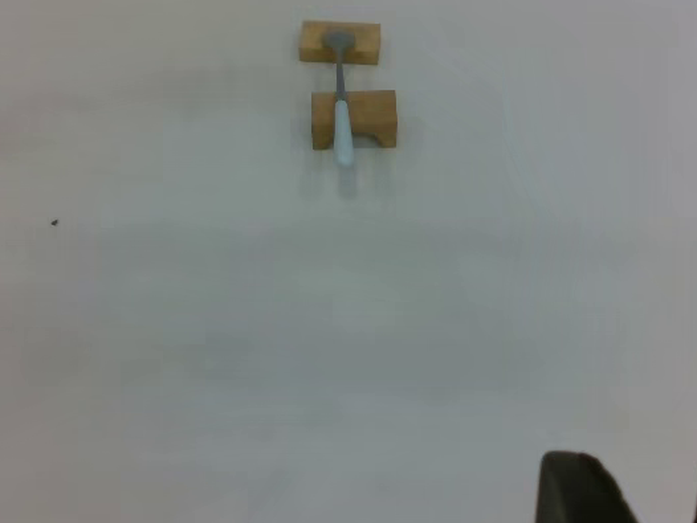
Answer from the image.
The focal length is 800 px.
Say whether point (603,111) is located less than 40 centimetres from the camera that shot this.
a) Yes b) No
b
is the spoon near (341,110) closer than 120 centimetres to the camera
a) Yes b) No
a
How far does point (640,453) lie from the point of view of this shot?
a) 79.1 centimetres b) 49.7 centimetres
b
